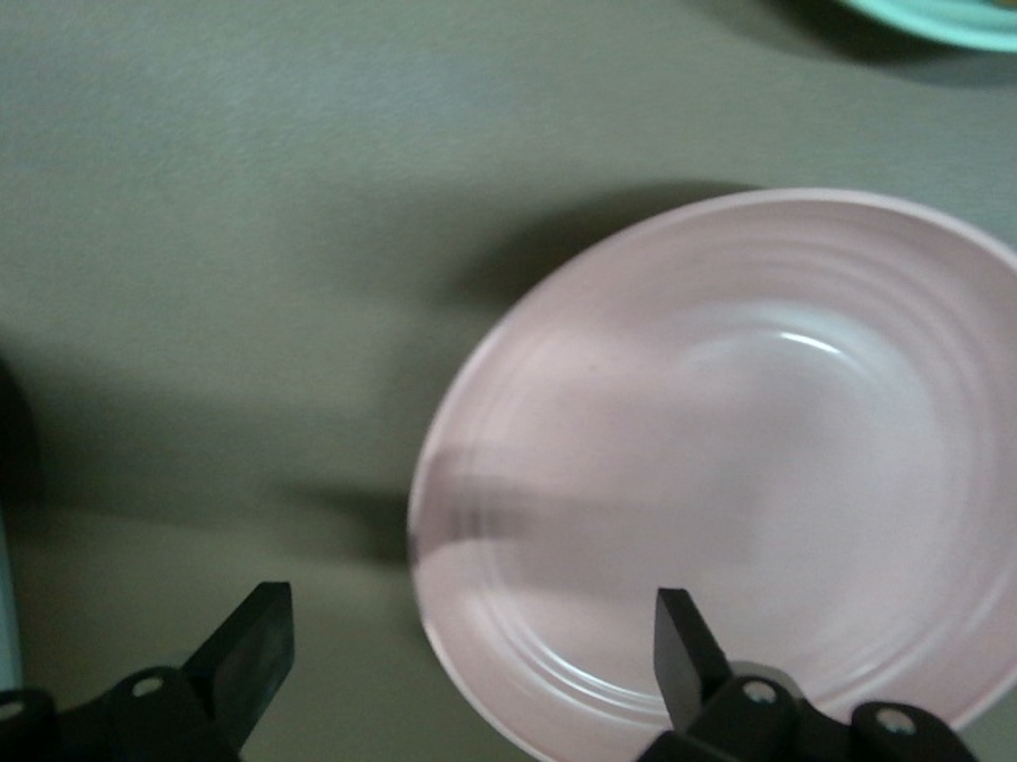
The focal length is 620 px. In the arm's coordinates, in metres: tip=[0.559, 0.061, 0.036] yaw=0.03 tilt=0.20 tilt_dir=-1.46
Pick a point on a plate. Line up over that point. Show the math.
Plate: pixel (750, 405)
Where the gripper would land: (478, 558)
Offset right in the picture: about 0.083 m
Offset up in the picture: about 0.047 m
Picture right, in the arm's axes = (cos(yaw), sin(yaw)) = (cos(0.03), sin(0.03)) = (1.000, 0.030)
Picture up, in the arm's axes = (-sin(yaw), cos(yaw)) = (-0.030, 1.000)
Move = offset right * picture right + offset up * picture up = 0.083 * (1.000, 0.030) + 0.047 * (-0.030, 1.000) = (0.082, 0.049) m
New position = tip + move = (0.559, 0.061) + (0.082, 0.049) = (0.641, 0.110) m
Distance to move = sqrt(0.082^2 + 0.049^2) = 0.096 m
Lined up before moving (within 0.02 m)? 0.096 >= 0.02, so no
